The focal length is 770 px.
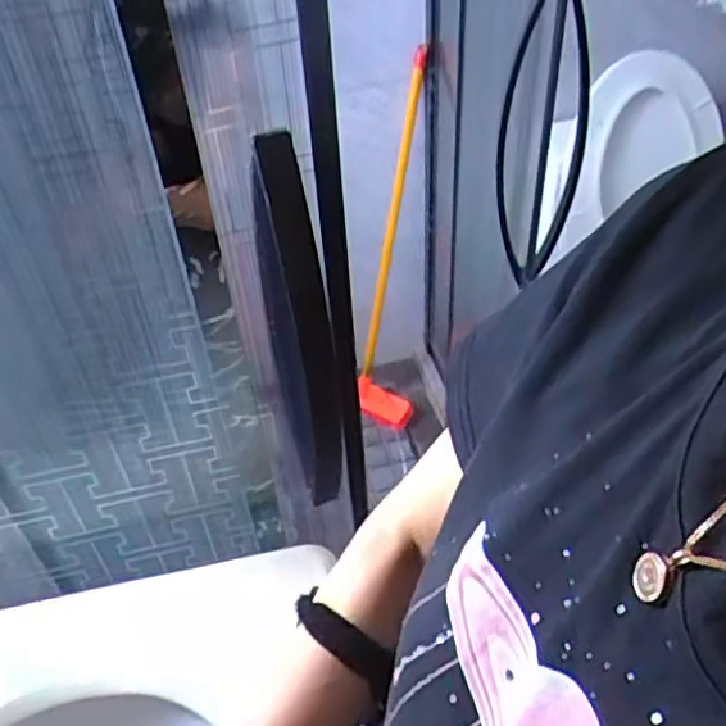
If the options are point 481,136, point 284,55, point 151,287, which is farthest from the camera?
point 481,136

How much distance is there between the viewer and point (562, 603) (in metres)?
0.268

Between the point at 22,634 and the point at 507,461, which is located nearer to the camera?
the point at 507,461

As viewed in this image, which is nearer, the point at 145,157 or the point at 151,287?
the point at 145,157

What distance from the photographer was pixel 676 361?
0.263 metres

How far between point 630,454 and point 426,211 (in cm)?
148.3

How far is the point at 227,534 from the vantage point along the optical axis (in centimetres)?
82.9

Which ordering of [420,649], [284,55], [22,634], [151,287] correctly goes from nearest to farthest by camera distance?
[420,649], [284,55], [151,287], [22,634]

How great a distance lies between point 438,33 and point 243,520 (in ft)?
3.583

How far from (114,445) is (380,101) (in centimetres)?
102.3

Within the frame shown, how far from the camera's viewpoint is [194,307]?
2.003 feet

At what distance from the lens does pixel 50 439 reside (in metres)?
0.679

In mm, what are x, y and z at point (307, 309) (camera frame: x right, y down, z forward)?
(-54, -52, 743)

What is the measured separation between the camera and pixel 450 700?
30.1 centimetres

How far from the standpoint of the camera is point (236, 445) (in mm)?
737

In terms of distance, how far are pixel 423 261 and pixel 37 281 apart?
1290 mm

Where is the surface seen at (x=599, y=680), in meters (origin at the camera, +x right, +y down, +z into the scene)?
(0.074, 0.100, 0.241)

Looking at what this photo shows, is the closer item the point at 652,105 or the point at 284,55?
the point at 284,55

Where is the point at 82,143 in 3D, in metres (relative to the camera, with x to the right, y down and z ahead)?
(-0.186, -0.146, 0.508)

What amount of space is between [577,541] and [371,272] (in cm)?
150.5

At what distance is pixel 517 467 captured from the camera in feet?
1.046

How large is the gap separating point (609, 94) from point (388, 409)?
83.1cm

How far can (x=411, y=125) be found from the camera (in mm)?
1586
